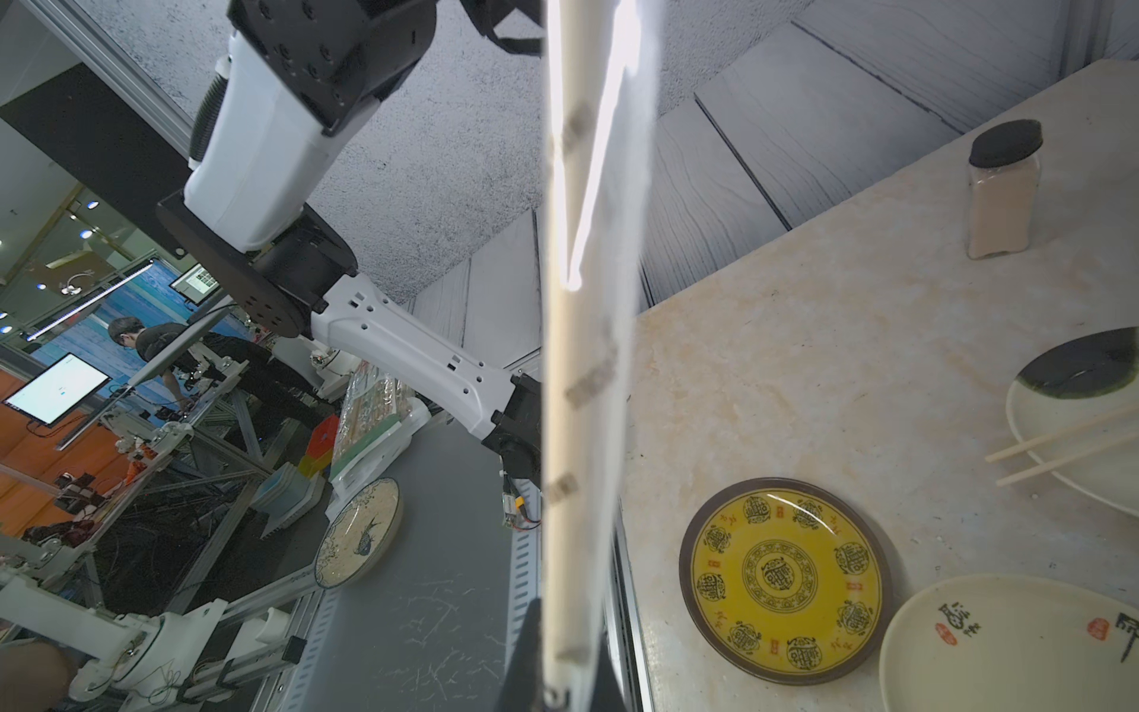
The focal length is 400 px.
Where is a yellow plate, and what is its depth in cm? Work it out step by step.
Location: (785, 572)
Endpoints: (716, 649), (853, 512)
Size in the image = √((853 − 716)² + (649 − 512)²) = 194 px
Physical size ≈ 14.6 cm
Depth = focal length × physical size / size in the image = 400 × 14.6 / 194 = 30.1 cm
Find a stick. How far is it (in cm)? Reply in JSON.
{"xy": [1010, 480], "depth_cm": 27.4}
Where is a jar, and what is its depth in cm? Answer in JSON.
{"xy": [1006, 149], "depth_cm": 33.7}
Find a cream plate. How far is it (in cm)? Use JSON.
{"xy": [994, 641], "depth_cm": 24.1}
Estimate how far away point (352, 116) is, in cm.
22.7
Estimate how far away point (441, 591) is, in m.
0.503
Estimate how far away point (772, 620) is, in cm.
30.6
